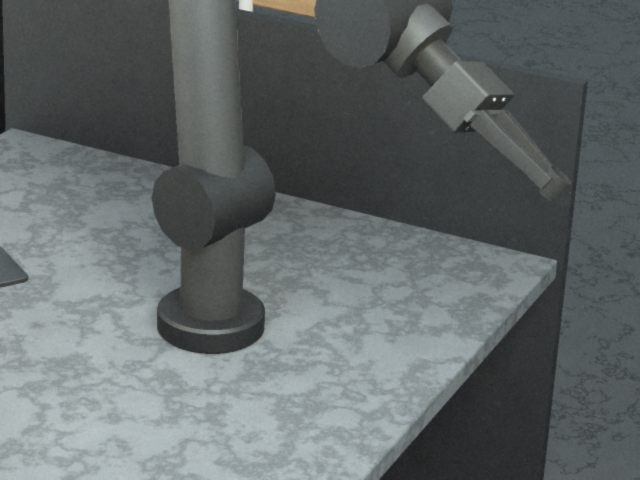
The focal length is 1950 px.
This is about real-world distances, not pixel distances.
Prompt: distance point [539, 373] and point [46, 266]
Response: 0.75 meters

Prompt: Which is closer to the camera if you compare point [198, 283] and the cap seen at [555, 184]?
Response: the cap seen at [555, 184]

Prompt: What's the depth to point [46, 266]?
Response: 2.73 meters

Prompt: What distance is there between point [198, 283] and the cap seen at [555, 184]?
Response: 0.57 meters

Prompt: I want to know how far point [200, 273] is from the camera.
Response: 2.50 meters

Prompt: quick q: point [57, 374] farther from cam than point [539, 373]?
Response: no

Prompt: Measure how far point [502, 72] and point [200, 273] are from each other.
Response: 0.55 meters

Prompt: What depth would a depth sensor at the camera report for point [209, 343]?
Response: 2.51 meters

